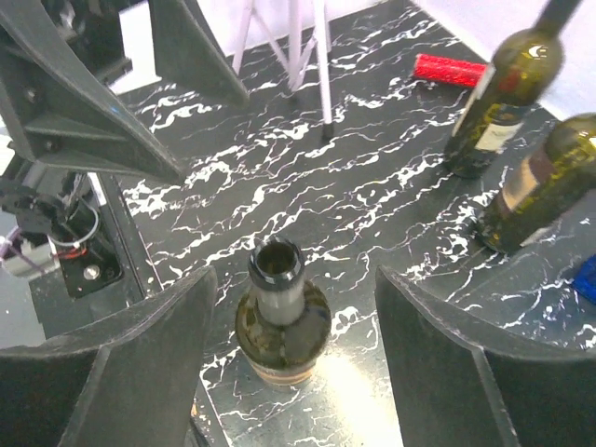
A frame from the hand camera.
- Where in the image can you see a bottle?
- (279, 321)
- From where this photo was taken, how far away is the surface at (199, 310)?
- 0.125 m
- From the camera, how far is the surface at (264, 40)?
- 0.720 m
